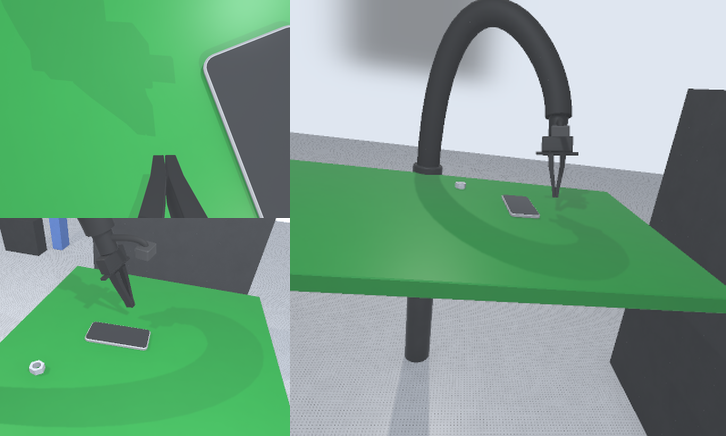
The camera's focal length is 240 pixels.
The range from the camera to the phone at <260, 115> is 0.17 m.
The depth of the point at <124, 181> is 0.19 m.
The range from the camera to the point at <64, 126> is 0.20 m.
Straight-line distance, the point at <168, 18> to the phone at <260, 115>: 0.10 m.
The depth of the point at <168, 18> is 0.19 m.
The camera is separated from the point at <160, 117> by 0.19 m.
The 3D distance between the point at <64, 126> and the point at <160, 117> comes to 0.08 m.
